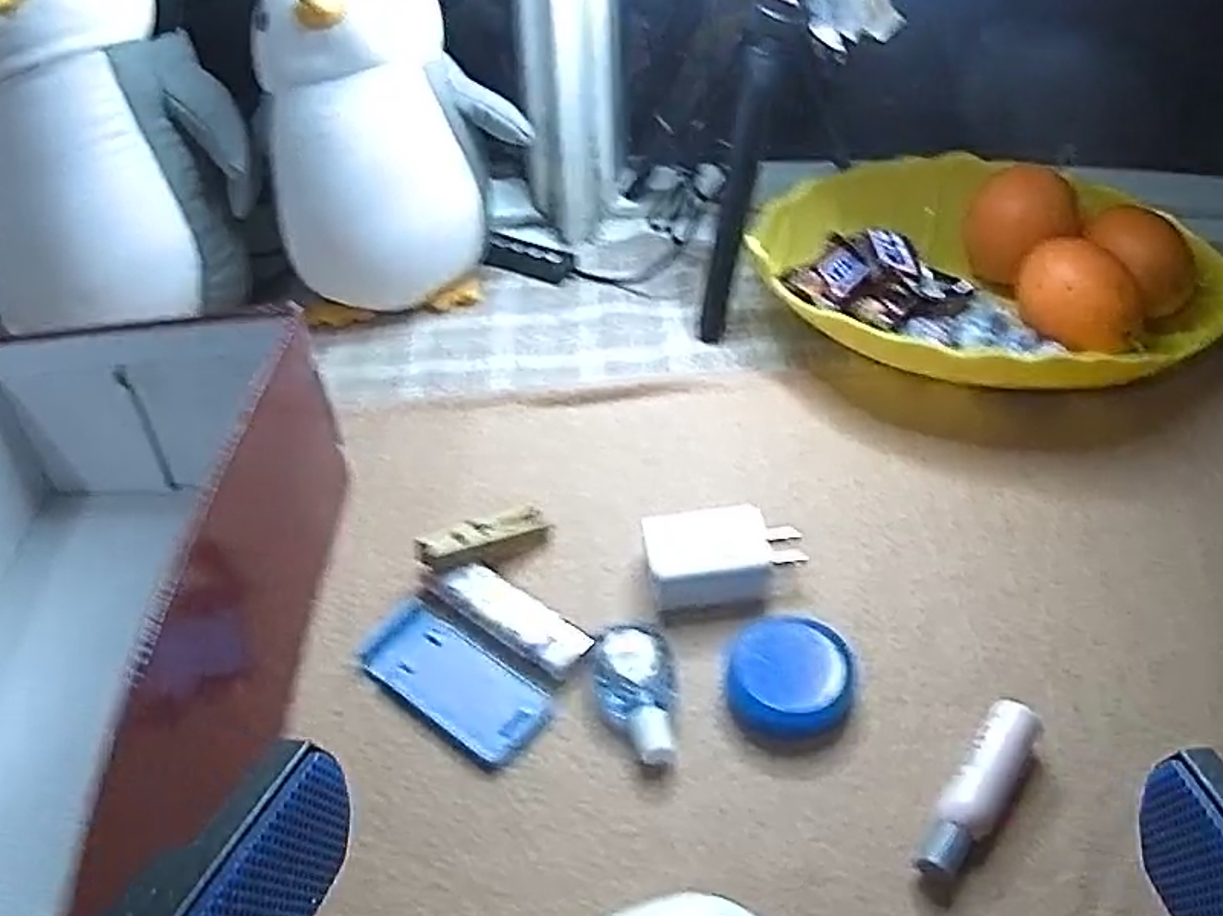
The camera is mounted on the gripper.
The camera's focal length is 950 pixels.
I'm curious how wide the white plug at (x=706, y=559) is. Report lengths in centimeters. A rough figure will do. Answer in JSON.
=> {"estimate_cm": 4}
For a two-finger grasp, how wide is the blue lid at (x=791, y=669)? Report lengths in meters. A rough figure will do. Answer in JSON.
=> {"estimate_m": 0.05}
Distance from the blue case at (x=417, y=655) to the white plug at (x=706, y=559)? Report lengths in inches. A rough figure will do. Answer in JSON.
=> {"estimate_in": 5}
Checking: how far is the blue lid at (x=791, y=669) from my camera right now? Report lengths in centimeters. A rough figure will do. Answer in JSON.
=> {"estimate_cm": 35}
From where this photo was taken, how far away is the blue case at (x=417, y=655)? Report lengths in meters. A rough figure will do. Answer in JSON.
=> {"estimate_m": 0.36}
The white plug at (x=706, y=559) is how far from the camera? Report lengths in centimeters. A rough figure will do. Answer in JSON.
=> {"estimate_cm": 37}
